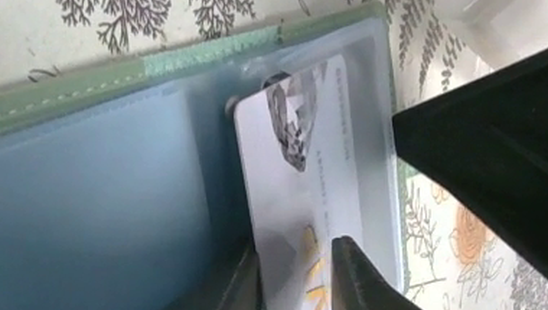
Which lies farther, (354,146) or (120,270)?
(354,146)

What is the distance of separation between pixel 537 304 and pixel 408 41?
0.806 feet

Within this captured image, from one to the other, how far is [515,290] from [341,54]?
0.762ft

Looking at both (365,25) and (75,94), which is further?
(365,25)

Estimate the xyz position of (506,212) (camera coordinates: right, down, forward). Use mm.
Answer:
(64, 16, 167)

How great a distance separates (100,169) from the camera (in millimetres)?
115

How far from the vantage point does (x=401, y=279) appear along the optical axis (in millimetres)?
222

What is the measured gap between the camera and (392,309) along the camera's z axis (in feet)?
0.316

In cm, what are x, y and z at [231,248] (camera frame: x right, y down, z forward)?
(-0.9, 2.0, 13.4)

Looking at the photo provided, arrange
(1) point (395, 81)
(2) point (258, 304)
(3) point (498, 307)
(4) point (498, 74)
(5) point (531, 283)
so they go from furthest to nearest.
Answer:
1. (5) point (531, 283)
2. (3) point (498, 307)
3. (1) point (395, 81)
4. (4) point (498, 74)
5. (2) point (258, 304)

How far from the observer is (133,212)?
0.122 meters

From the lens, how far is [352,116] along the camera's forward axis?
0.177 m

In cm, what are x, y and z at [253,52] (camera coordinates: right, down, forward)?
(-0.5, -2.4, 14.9)

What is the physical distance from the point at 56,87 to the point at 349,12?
0.327 feet

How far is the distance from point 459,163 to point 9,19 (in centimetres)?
12.4

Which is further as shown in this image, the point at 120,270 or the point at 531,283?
the point at 531,283

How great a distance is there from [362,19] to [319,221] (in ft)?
0.210

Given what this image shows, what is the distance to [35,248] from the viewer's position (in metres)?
0.106

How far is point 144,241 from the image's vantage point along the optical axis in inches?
4.89

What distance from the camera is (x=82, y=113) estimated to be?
0.113 m

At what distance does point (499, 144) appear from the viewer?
0.547 feet

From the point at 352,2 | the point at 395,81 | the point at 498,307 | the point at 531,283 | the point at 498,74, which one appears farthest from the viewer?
the point at 531,283
